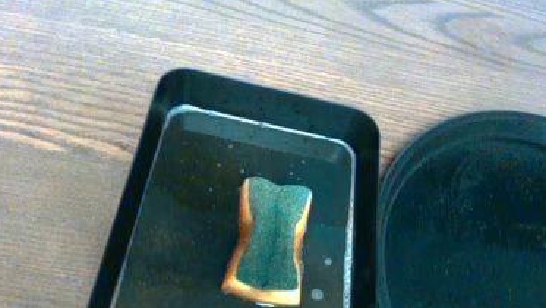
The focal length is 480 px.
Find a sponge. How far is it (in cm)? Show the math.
Position in the image: (264, 270)
Opposite edges: (259, 302), (281, 187)
Size in pixels = √((281 − 259)² + (302 − 187)²) = 117 px
Physical size ≈ 8.9 cm
Distance from the camera = focal length × physical size / size in pixels = 480 × 8.9 / 117 = 36.5 cm
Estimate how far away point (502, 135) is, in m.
0.470
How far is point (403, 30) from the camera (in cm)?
52.5
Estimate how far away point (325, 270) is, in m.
0.372
